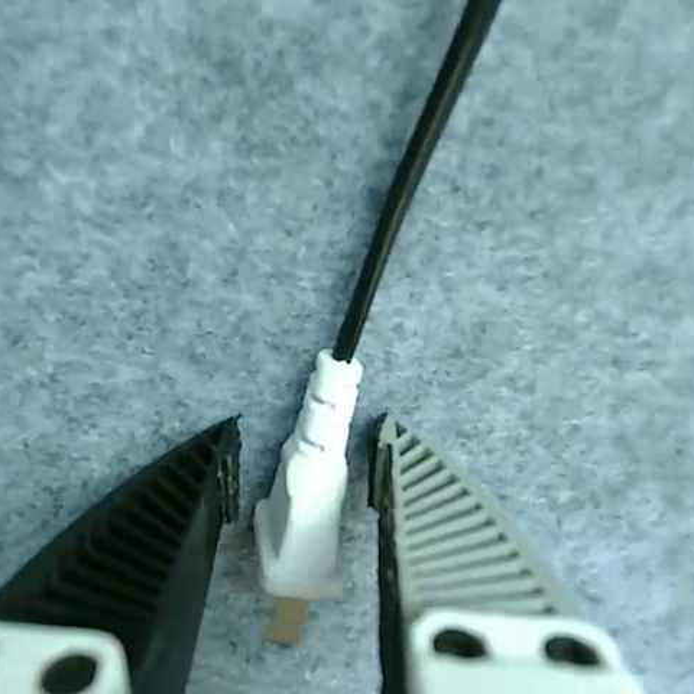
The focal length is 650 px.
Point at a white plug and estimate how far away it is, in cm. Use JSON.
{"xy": [297, 521], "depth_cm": 11.3}
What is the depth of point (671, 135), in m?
0.095
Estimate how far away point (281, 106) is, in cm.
9.0
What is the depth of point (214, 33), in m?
0.085
